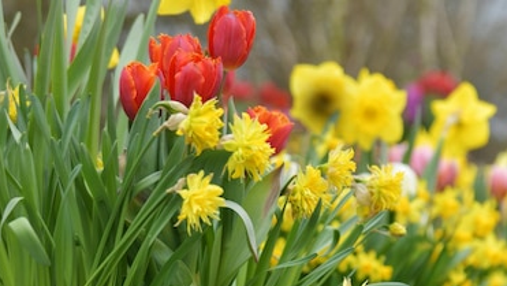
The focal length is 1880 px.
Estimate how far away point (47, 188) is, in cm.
202.4
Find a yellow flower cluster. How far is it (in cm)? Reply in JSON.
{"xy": [347, 104], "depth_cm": 279.0}
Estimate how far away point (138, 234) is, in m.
1.995
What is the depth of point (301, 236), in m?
2.127
